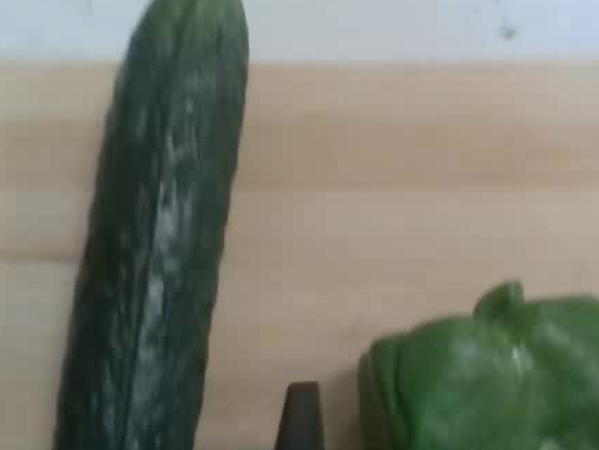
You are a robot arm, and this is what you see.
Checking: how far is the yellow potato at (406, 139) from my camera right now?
Not in the image.

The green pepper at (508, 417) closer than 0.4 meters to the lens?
Yes.

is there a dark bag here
No.

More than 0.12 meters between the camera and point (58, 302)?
Yes.

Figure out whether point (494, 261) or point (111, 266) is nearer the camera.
Point (111, 266).

